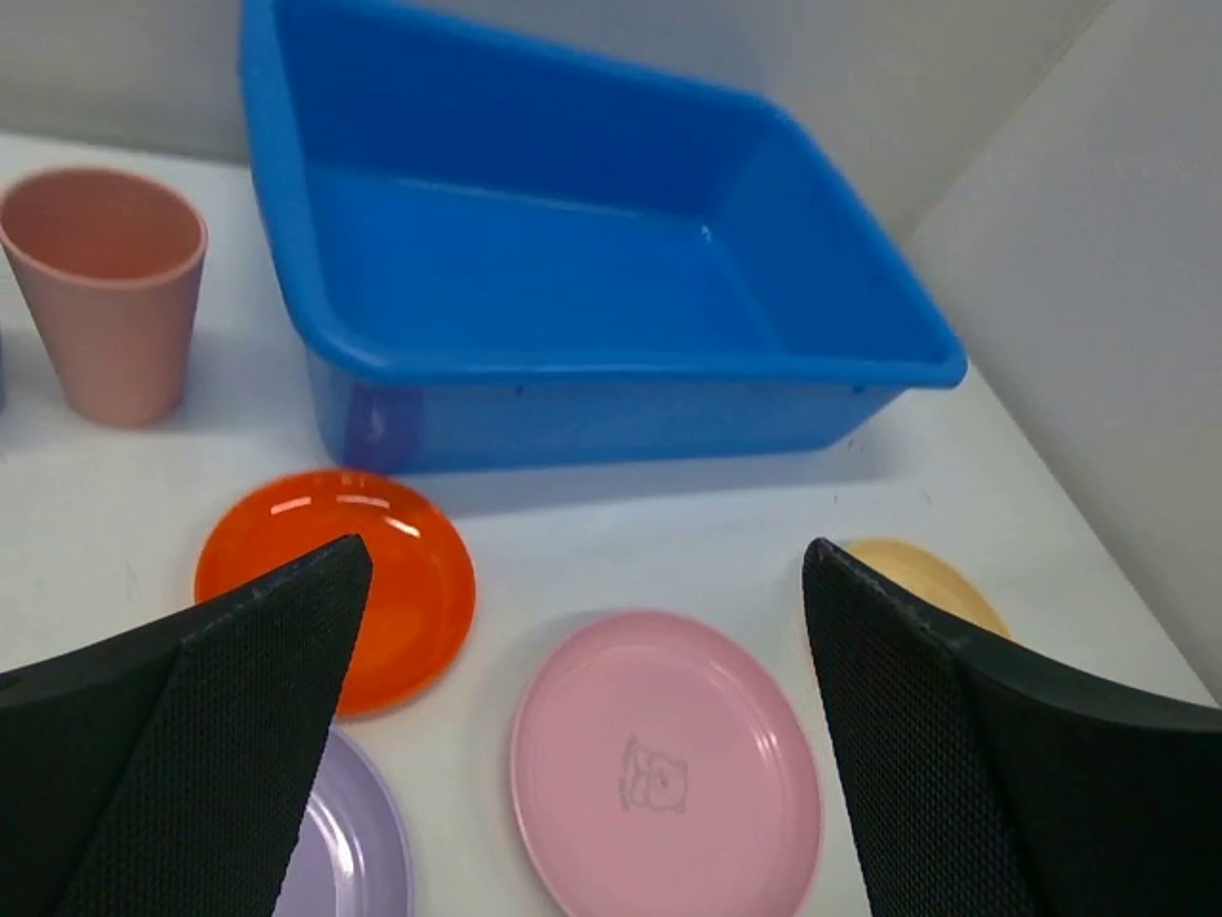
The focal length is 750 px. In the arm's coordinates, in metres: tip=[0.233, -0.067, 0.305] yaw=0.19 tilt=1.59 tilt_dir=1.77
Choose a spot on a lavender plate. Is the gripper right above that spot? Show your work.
Lavender plate: at (350, 868)
Going straight down, the gripper lands at: (358, 867)
Gap right in the image ≈ -0.003 m
Gap up in the image ≈ 0.000 m
Image right, in the arm's axes = (cos(yaw), sin(yaw)) = (cos(0.19), sin(0.19)) = (0.982, 0.189)
Image up, in the arm's axes = (-sin(yaw), cos(yaw)) = (-0.189, 0.982)
Move = gap right × image right + gap up × image up = -0.003 × (0.982, 0.189) + 0.000 × (-0.189, 0.982) = (-0.003, -0.001) m
New position = tip + move = (0.233, -0.067) + (-0.003, -0.001) = (0.230, -0.068) m
Distance to move = √((-0.003)² + (-0.001)²) = 0.003 m
Lined up (within 0.02 m)? 0.003 < 0.02, so yes
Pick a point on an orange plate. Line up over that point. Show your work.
Orange plate: at (422, 593)
Going straight down, the gripper lands at: (358, 867)
Gap right in the image ≈ 0.005 m
Gap up in the image ≈ 0.147 m
Image right, in the arm's axes = (cos(yaw), sin(yaw)) = (cos(0.19), sin(0.19)) = (0.982, 0.189)
Image up, in the arm's axes = (-sin(yaw), cos(yaw)) = (-0.189, 0.982)
Move = gap right × image right + gap up × image up = 0.005 × (0.982, 0.189) + 0.147 × (-0.189, 0.982) = (-0.023, 0.145) m
New position = tip + move = (0.233, -0.067) + (-0.023, 0.145) = (0.210, 0.078) m
Distance to move = √((-0.023)² + 0.145²) = 0.147 m
Lined up to begin with (within 0.02 m)? 0.147 ≥ 0.02, so no
